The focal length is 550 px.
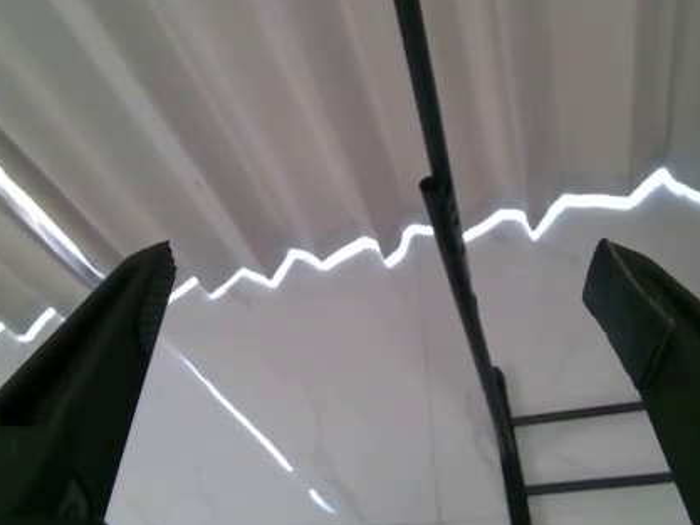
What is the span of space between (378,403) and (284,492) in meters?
0.28

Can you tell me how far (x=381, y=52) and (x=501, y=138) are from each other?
380mm

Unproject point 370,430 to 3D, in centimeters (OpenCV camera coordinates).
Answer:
(4.5, 37.6, 122.6)

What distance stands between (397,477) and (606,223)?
0.81 m

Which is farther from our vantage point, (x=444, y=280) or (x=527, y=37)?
(x=444, y=280)

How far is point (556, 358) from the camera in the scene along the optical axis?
121.3 centimetres

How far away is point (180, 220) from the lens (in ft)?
4.65

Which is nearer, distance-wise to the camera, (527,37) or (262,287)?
(527,37)

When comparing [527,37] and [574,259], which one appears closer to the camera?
[527,37]

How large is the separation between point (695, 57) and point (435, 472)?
1.00 m

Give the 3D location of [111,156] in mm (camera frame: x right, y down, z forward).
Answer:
(-542, -240, 1237)

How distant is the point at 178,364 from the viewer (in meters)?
1.50

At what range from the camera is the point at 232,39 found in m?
1.04

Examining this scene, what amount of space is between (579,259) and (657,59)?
1.507ft

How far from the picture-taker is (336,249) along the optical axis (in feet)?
5.07

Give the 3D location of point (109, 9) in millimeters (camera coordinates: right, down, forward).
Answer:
(-430, -454, 977)

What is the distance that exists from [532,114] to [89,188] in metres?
1.05

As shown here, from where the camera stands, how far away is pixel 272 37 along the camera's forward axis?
1.06m

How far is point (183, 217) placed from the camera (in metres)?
1.41

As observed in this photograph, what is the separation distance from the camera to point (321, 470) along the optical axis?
1.20 m

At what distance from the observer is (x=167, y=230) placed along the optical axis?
1434 millimetres
